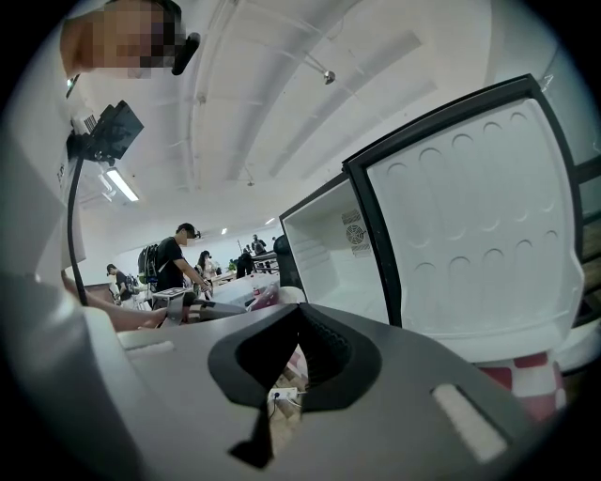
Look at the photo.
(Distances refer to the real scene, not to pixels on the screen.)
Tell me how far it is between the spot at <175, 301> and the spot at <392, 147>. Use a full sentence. Measured point to point, the spot at <175, 301> and the spot at <392, 147> are 0.481 m apart.
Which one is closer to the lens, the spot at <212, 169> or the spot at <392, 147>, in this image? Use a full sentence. In the depth comparison of the spot at <212, 169> and the spot at <392, 147>, the closer one is the spot at <392, 147>.
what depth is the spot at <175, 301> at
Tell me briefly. The spot at <175, 301> is at a depth of 0.197 m.
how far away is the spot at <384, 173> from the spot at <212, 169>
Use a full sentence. In the real scene, the spot at <212, 169> and the spot at <384, 173> are separated by 4.417 m, point to point.
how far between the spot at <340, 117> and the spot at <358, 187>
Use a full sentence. The spot at <340, 117> and the spot at <358, 187> are 3.909 m apart.
